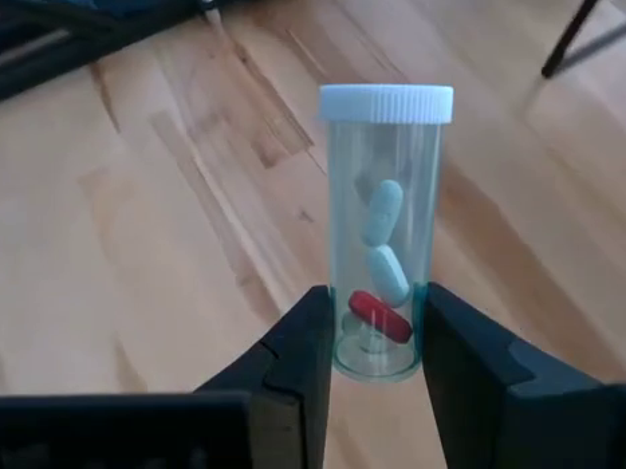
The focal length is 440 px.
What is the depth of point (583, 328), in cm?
29.3
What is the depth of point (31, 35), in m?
0.377
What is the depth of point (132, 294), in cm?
30.7
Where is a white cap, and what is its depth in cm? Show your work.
Pixel: (355, 102)
Edge pixels: (321, 104), (452, 104)
Apparent size = 452 - 321 = 131 px
True size ≈ 2.7 cm
Depth = focal length · true size / apparent size = 440 · 2.7 / 131 = 9.1 cm
